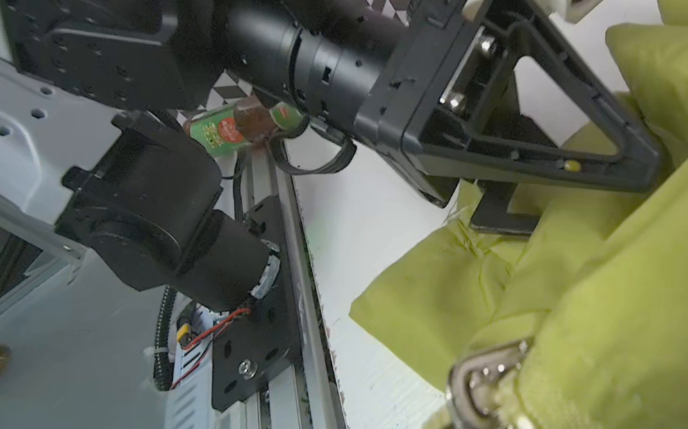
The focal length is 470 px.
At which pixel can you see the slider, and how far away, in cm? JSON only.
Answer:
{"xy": [483, 378], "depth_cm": 8.1}

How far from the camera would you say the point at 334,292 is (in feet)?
1.218

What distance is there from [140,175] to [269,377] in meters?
0.150

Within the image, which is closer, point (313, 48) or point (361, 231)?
point (313, 48)

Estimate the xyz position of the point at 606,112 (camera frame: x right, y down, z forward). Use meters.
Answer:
(0.095, -0.034, 0.150)

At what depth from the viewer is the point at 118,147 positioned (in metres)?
0.344

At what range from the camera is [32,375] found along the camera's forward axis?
1.935 feet

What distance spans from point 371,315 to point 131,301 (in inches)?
13.76

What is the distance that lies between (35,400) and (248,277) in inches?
10.80

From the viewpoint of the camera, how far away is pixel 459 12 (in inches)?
5.94

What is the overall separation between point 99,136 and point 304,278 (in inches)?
6.46

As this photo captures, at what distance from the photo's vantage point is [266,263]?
1.362ft

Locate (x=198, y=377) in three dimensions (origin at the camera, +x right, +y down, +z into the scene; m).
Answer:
(-0.100, 0.112, 0.413)

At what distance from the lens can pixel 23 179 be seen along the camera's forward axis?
327 mm

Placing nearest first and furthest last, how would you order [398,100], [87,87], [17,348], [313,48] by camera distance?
1. [398,100]
2. [313,48]
3. [87,87]
4. [17,348]

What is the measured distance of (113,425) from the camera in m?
0.448

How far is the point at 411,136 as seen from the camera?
0.148 metres

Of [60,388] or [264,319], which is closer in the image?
[264,319]
